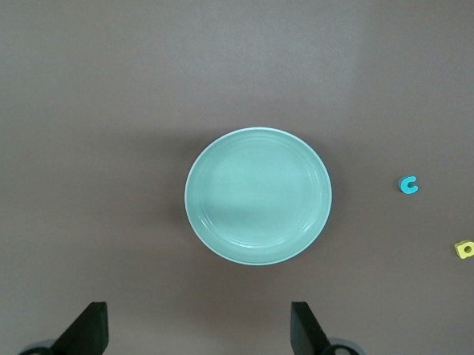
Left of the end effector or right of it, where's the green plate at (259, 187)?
right
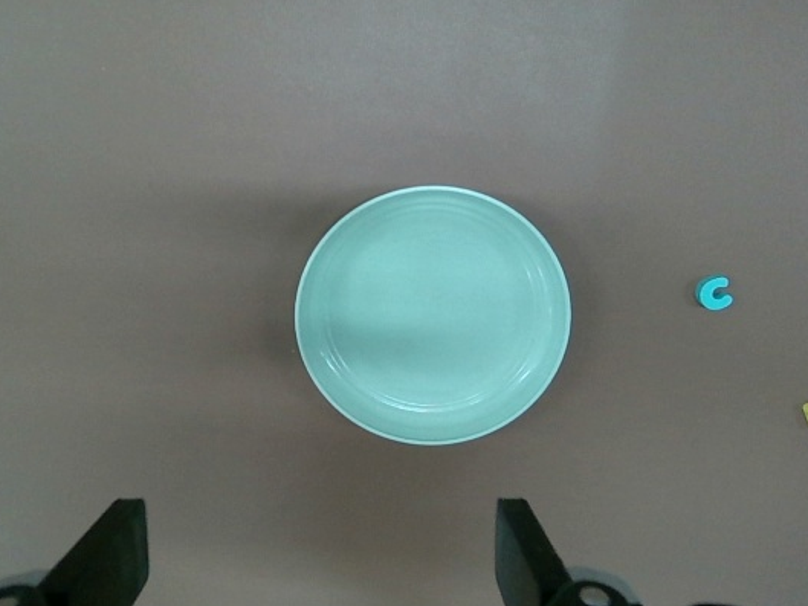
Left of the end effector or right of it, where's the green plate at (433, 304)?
right
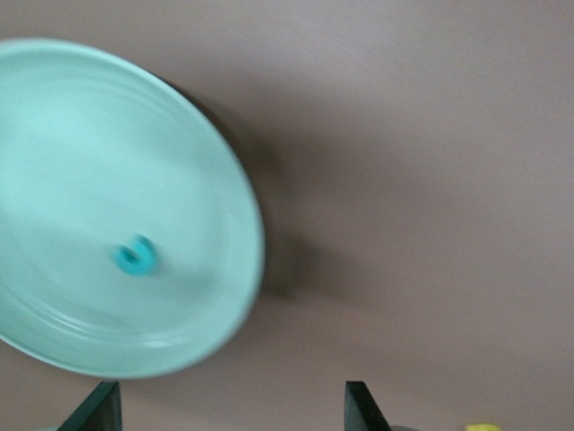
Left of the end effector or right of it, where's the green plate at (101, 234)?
left
